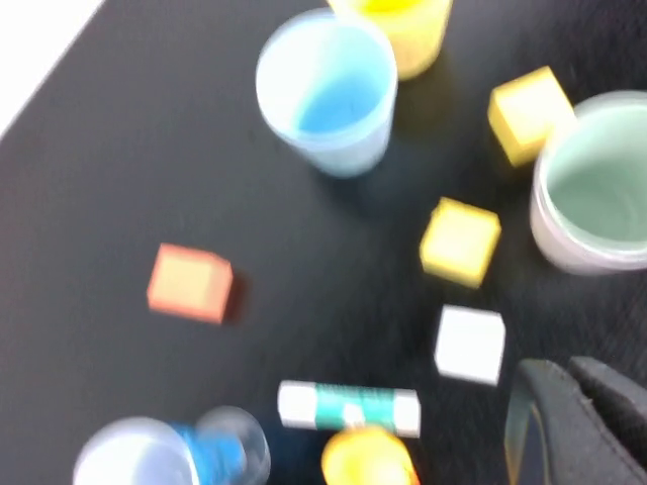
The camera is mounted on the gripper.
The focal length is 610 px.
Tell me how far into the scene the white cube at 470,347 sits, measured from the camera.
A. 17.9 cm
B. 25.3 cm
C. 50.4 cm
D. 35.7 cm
D
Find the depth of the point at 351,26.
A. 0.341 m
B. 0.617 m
A
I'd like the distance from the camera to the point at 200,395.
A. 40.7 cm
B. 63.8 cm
A
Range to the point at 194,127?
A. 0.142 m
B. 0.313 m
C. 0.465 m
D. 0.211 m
C
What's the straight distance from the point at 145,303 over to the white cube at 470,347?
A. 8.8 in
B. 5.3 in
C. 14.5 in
A
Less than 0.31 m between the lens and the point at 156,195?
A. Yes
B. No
B
